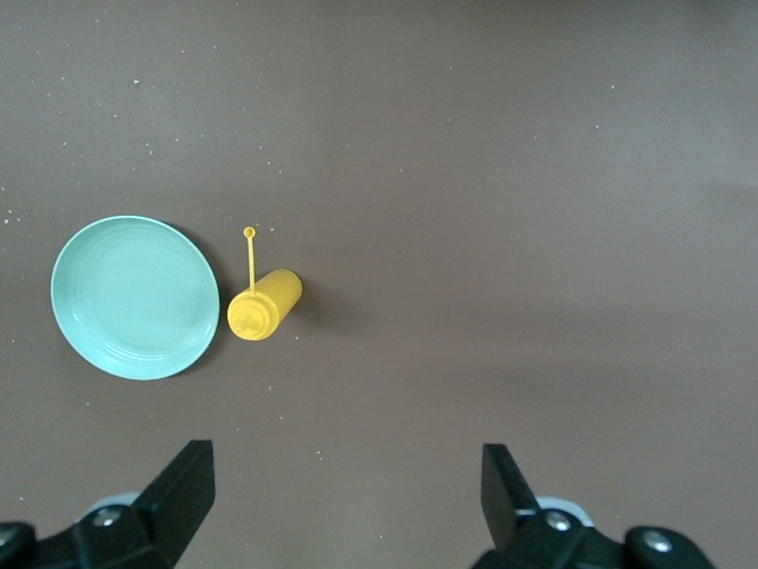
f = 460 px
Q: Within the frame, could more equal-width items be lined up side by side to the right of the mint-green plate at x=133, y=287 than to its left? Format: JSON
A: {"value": "yes"}
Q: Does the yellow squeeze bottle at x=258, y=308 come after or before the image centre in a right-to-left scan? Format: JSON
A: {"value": "after"}
